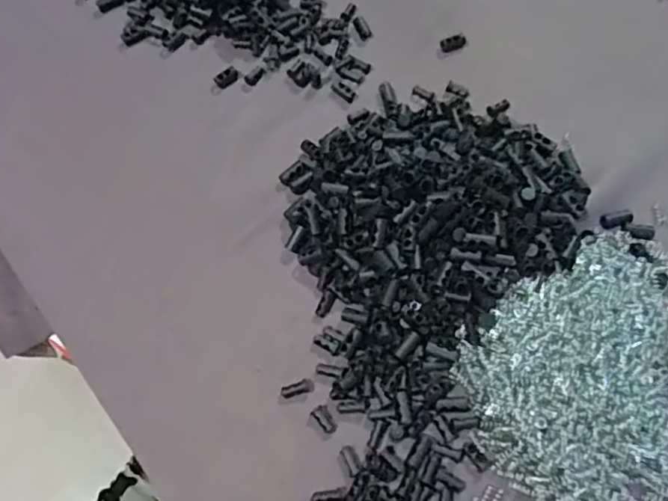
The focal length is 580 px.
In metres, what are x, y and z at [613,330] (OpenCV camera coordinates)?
(0.157, 0.045, 0.333)

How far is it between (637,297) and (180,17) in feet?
1.283

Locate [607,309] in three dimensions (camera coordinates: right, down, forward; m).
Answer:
(0.157, 0.034, 0.339)

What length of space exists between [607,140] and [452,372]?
0.213 m

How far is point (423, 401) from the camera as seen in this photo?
34.2cm

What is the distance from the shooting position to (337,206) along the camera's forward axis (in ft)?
1.249

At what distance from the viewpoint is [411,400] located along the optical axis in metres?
0.342

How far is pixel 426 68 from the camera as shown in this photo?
0.450 meters

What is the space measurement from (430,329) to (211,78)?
258mm

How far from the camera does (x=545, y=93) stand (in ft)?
1.444

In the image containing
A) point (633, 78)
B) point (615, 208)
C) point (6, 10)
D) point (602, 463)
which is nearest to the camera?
point (602, 463)

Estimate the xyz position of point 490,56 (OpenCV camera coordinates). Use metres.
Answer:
(0.121, -0.151, 0.454)

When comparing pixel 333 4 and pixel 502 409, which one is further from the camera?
pixel 333 4

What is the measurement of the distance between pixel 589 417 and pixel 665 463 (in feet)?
0.162

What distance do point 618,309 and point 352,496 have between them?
0.184 meters

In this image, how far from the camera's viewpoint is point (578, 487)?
322 mm

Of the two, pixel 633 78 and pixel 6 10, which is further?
pixel 6 10

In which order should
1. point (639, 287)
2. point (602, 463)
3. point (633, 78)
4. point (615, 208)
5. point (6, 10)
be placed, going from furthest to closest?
point (6, 10)
point (633, 78)
point (615, 208)
point (639, 287)
point (602, 463)

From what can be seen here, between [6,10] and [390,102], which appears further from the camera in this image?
[6,10]

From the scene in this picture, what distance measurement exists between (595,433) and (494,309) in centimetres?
8.4

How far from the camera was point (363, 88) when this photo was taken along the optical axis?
0.442 meters

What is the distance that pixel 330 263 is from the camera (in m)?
0.376

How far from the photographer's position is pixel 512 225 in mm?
367
